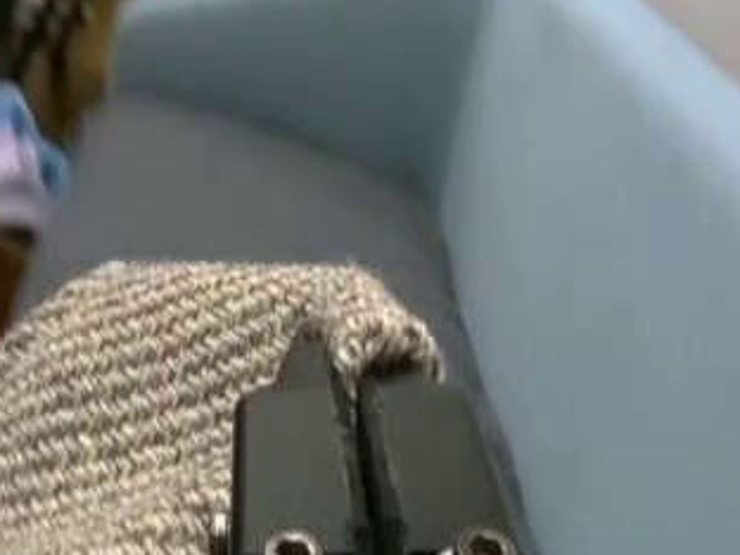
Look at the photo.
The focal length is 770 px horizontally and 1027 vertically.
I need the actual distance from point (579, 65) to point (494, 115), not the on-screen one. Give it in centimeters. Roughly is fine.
about 22 cm
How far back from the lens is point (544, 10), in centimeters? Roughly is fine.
about 116 cm
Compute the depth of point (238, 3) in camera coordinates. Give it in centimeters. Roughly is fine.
about 129 cm
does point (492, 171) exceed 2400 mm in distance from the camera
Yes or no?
no
